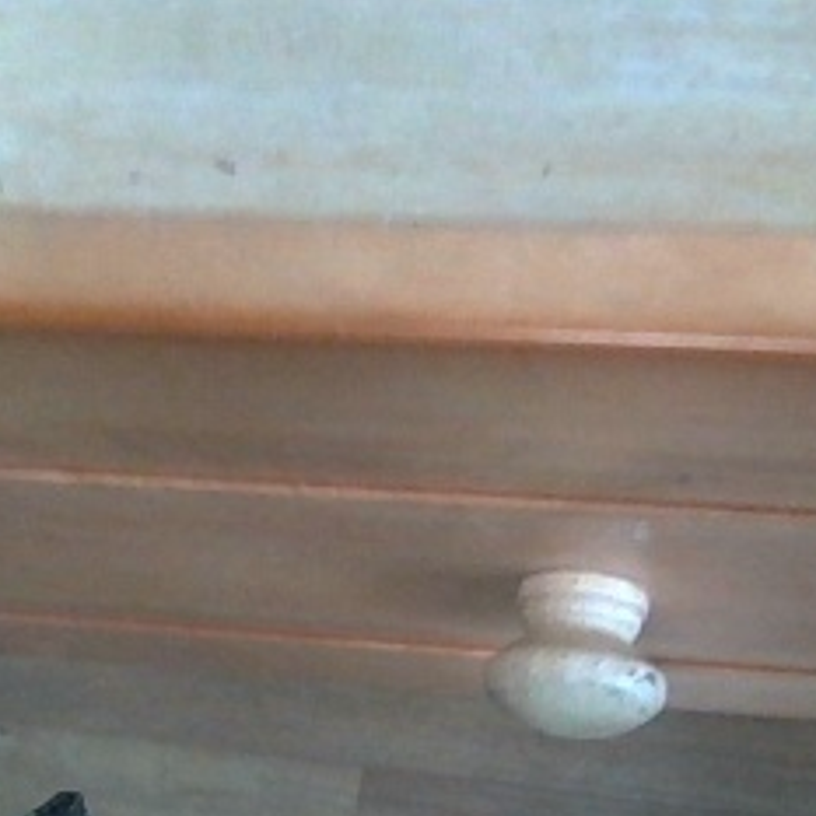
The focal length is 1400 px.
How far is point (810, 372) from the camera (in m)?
0.132
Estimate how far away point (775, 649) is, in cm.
21.6
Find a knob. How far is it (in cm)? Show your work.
Location: (572, 677)
Opposite edges: (576, 572), (576, 737)
Span in pixels = 737 - 572 = 165 px
Real span ≈ 2.2 cm
Distance = focal length · real span / span in pixels = 1400 · 2.2 / 165 = 18.7 cm
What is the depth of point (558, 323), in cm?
13.3
